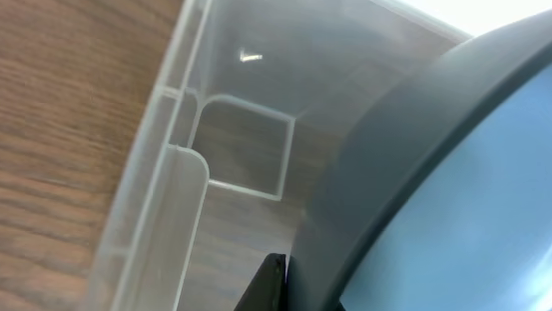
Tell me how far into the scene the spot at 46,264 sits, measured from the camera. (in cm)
About 19.4cm.
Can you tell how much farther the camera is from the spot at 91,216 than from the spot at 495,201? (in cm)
About 9.3cm.
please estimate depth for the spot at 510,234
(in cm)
About 12.0cm.
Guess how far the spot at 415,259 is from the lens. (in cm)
About 12.0cm.
